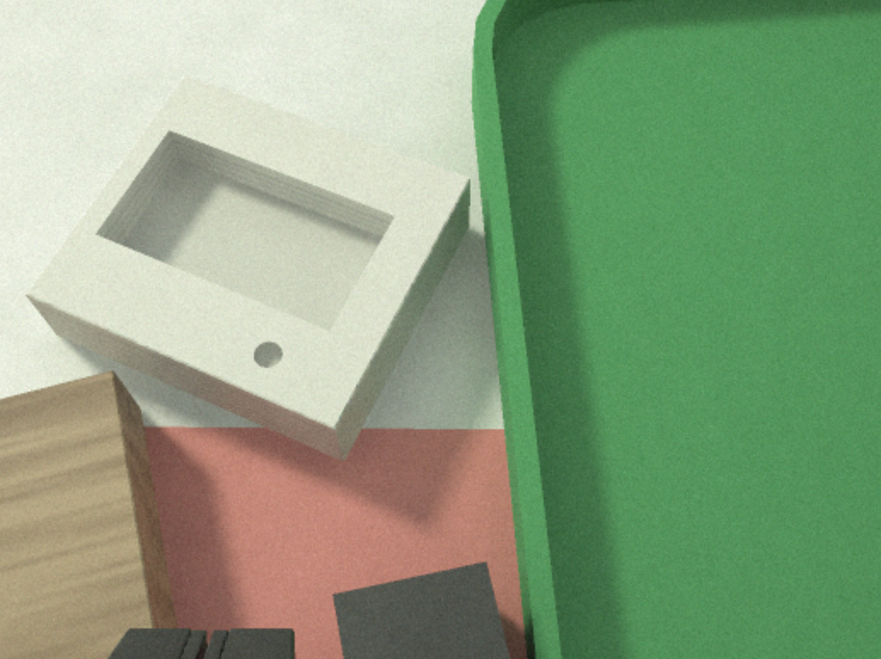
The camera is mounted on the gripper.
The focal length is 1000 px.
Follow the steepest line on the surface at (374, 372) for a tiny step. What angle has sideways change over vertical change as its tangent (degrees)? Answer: 2°
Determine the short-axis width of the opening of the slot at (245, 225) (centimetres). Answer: 5cm
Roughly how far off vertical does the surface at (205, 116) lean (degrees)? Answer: 90°
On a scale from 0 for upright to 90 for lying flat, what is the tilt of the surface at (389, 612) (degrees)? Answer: 90°
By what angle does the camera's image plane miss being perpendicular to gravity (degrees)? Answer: 28°
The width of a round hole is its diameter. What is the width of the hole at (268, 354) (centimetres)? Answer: 1cm
